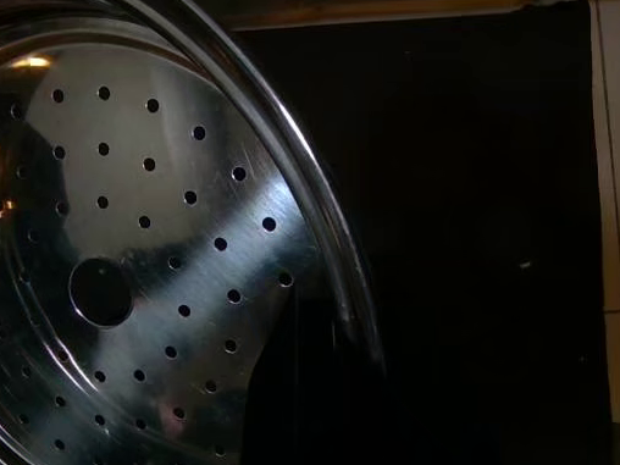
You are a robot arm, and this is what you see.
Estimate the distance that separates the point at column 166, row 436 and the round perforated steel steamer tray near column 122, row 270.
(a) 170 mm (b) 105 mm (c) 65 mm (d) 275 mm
(c) 65 mm
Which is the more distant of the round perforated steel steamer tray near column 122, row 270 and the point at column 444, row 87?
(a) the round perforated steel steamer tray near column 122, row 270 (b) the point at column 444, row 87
(b) the point at column 444, row 87
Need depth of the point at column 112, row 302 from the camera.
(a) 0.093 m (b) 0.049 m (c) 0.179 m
(c) 0.179 m
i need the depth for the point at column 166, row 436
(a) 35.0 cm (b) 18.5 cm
(b) 18.5 cm
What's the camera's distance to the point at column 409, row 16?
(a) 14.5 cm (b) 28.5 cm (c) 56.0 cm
(c) 56.0 cm
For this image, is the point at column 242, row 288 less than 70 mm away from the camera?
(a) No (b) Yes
(a) No
